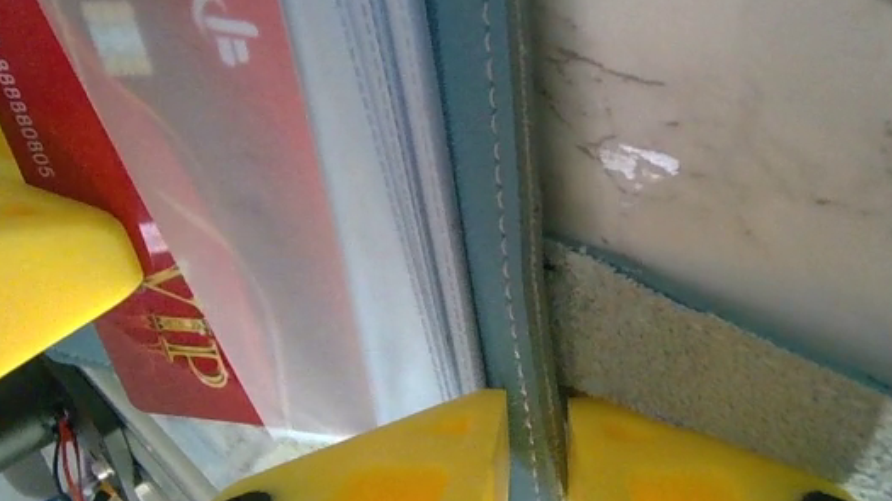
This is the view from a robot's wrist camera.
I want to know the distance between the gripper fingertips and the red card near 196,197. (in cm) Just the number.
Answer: 6.5
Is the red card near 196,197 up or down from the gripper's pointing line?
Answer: up
